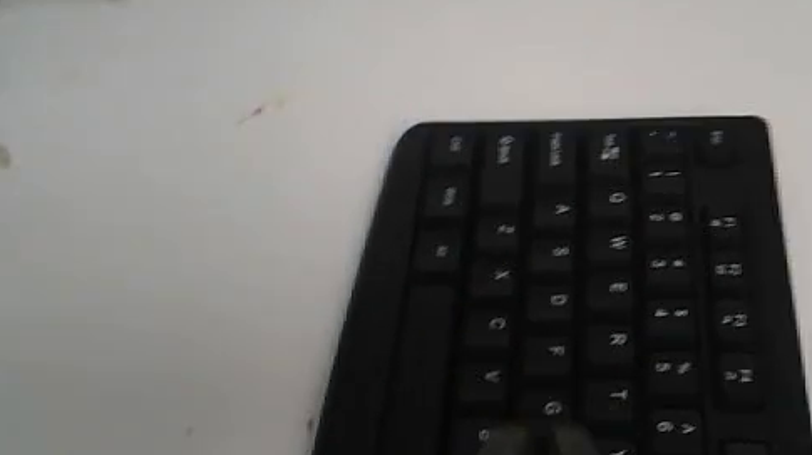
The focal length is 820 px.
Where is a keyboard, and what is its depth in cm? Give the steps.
Position in the image: (583, 271)
Opposite edges: (334, 368), (803, 382)
Span in pixels = sqrt((803 - 334)**2 + (382 - 368)**2) = 469 px
Physical span ~ 14.5 cm
Distance = focal length * physical span / span in pixels = 820 * 14.5 / 469 = 25.4 cm
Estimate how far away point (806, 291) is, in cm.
28.4
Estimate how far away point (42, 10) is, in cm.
38.9
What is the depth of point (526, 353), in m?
0.25
